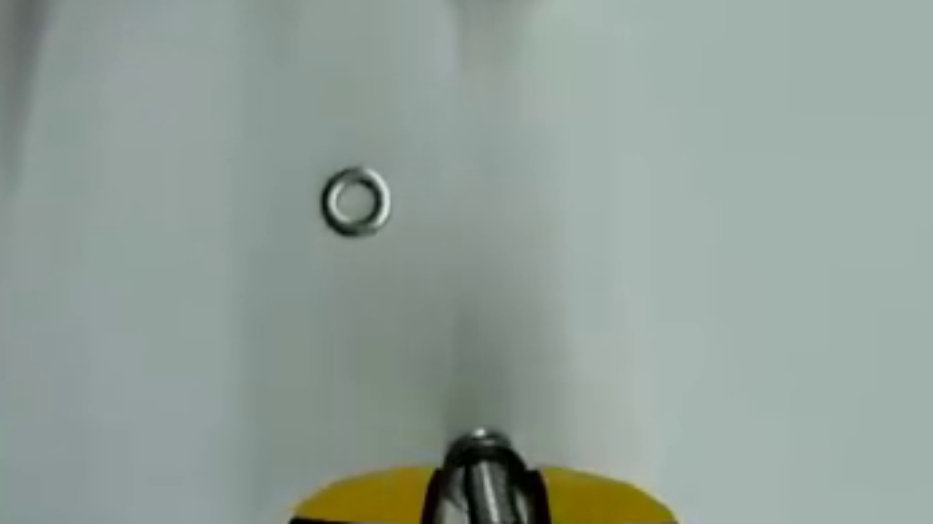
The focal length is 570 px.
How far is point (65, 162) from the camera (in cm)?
15.9
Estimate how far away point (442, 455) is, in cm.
14.6
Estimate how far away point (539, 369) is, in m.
0.151
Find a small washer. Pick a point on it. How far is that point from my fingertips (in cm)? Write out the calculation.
Where the fingertips would meet: pixel (476, 483), depth ≈ 12.5 cm
Small washer: pixel (353, 181), depth ≈ 15.8 cm
Ahead = object depth - fingertip depth = 15.8 - 12.5 = 3.3 cm
Right of the fingertips ≈ -3.4 cm
Down from the fingertips ≈ -7.4 cm
Straight-line distance = sqrt(ahead^2 + right^2 + down^2) = sqrt(3.3^2 + (-3.4)^2 + (-7.4)^2) = 8.8 cm
